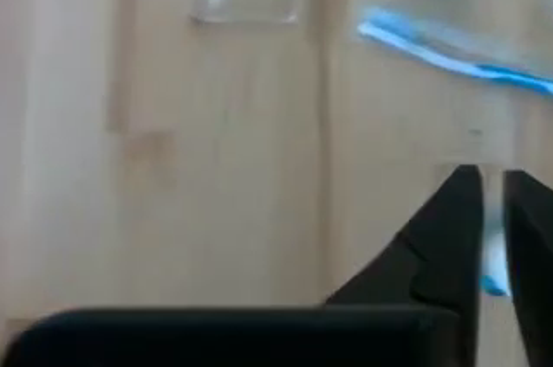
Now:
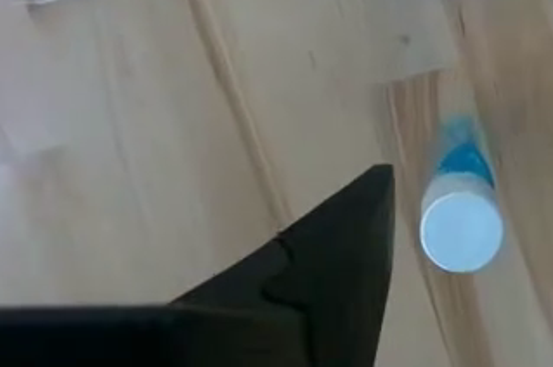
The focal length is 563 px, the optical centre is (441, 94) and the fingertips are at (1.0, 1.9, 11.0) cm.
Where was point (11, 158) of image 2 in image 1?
[123, 130]
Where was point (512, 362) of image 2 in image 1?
out of view
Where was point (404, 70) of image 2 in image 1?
[467, 154]
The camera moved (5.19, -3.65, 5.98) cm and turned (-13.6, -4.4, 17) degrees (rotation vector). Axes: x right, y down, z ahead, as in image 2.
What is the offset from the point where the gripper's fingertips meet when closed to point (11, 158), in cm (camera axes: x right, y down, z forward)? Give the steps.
Same point in image 1: (123, 130)
Lens distortion: small
Without the rotation = (123, 130) rotated by (13.6, 4.4, -17) degrees = (183, 81)
Parallax in x = 183 - 11 = 172 px
Pixels from centre = 183 - 441 = -258 px
Depth = (focal length × move right - pixels from centre × move ahead) / parallax = (563 × 5.19 - (-258) × 5.98) / 172 = (2921.97 - (-1542.84)) / 172 = 4464.81 / 172 = 26.0 cm
Right of the camera ≈ -20.2 cm
Down from the camera ≈ 3.0 cm
From the fingertips = (right, down, depth) - fingertips = (-20.2, 3.0, 26.0) - (1.0, 1.9, 11.0) = (-21.2, 1.1, 15.0) cm
Would the fingertips close on that exact spot? no
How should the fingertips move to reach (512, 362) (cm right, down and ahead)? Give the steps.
Same point in image 1: out of view, so can't triangulate
Depth ≈ 25.5 cm
Right of the camera = (x - centre x) × depth / focal length = (512 - 441) × 25.5 / 563 = 3.2 cm
Down from the camera = (y - centre y) × depth / focal length = (362 - 94) × 25.5 / 563 = 12.1 cm
From the fingertips = (right, down, depth) - fingertips = (3.2, 12.1, 25.5) - (1.0, 1.9, 11.0) = (2.2, 10.2, 14.5) cm
Would the fingertips close on that exact spot? no
